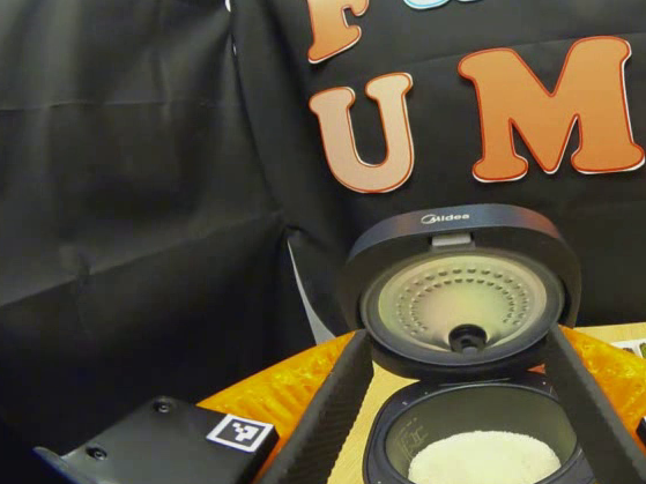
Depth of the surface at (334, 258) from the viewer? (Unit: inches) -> About 47.8 inches from the camera.
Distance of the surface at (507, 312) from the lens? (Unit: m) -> Its depth is about 0.341 meters.
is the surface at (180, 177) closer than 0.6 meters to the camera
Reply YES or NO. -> NO.
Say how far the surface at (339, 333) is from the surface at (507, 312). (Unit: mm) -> It comes to 1034 millimeters.
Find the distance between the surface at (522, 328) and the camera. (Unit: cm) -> About 35.0 centimeters.
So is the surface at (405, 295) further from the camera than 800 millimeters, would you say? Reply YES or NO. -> NO.
